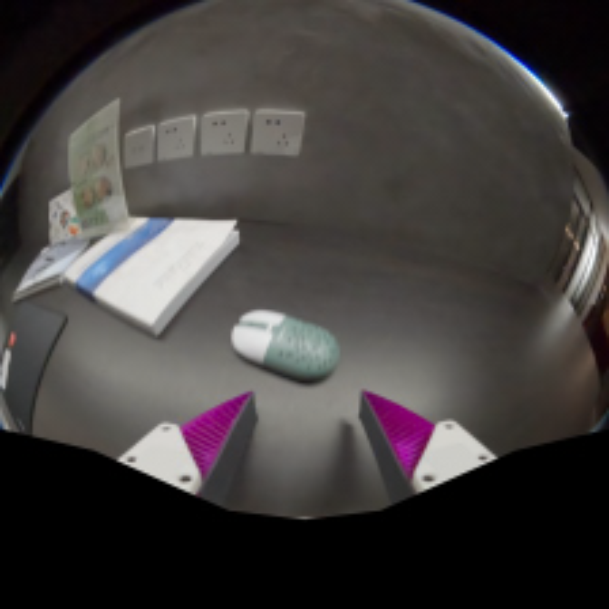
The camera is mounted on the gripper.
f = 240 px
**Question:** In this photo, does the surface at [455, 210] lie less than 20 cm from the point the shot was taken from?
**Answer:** no

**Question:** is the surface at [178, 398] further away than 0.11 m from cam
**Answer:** yes

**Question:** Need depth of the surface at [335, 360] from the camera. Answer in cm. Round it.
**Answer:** roughly 23 cm

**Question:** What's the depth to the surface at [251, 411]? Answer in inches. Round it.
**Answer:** roughly 6 in

